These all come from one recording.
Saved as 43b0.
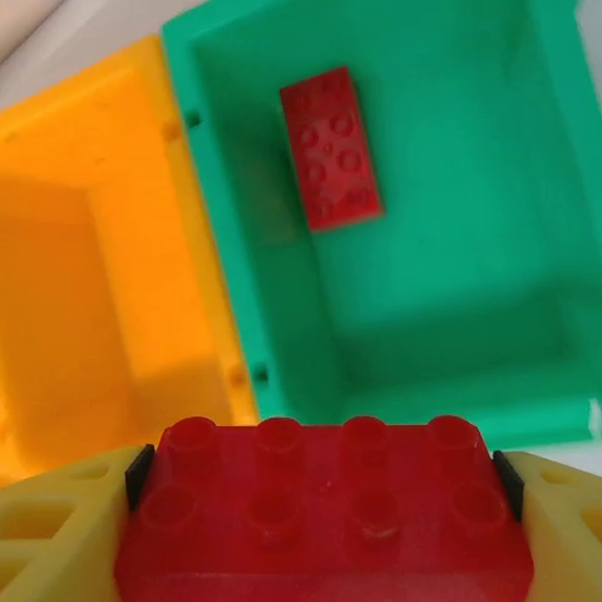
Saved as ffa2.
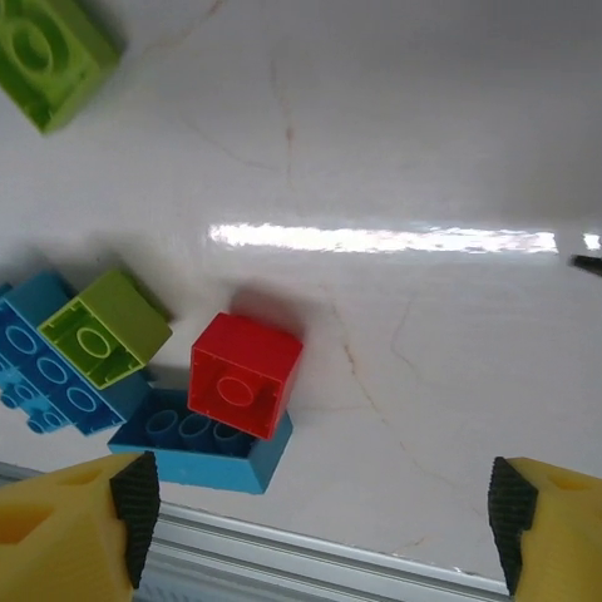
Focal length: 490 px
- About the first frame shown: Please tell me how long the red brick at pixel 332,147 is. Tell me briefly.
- Around 6.4 cm, longest side.
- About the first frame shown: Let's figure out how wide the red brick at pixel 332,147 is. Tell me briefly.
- I'd estimate 3.3 cm.
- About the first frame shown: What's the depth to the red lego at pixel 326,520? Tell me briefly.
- Maybe 7.1 cm.
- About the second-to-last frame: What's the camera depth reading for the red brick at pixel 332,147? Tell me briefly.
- It's roughly 21.2 cm from the lens.
